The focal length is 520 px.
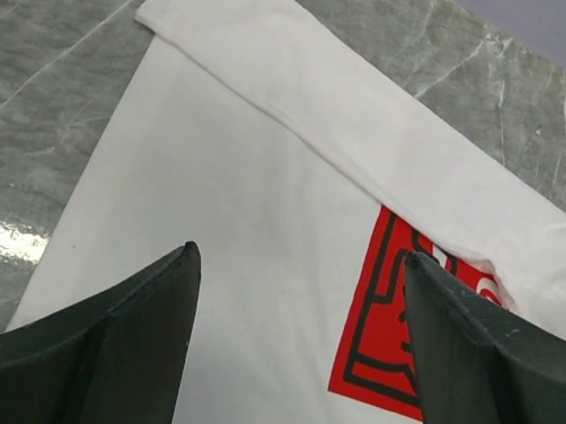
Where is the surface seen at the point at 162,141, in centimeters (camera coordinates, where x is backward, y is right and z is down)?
(-36.3, -8.3, -4.9)

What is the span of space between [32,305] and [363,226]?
24.2 centimetres

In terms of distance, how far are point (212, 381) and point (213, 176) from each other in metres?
0.141

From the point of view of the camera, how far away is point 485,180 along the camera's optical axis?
1.578 feet

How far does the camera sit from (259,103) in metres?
0.397

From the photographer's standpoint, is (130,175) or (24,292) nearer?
(24,292)

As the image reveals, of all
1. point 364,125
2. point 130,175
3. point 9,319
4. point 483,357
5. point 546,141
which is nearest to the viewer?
point 483,357

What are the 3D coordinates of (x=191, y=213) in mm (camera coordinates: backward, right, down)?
(-364, -63, 1)

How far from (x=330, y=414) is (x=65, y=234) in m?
0.224

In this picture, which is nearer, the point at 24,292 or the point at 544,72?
the point at 24,292

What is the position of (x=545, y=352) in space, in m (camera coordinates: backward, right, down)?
(-0.076, 0.040, 0.021)

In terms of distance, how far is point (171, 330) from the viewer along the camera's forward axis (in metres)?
0.126

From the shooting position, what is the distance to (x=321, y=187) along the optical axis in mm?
408

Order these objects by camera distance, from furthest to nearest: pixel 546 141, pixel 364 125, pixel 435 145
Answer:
pixel 546 141
pixel 435 145
pixel 364 125

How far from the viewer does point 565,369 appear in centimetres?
6.5

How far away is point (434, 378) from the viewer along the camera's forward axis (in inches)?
4.33

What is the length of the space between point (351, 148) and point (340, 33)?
0.341 feet

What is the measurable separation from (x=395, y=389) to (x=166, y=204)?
230 mm

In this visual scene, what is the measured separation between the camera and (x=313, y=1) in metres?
0.434

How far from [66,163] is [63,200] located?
2.4 centimetres

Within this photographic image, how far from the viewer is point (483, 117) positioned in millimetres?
496

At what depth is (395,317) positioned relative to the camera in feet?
1.372

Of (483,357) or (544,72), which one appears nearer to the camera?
(483,357)
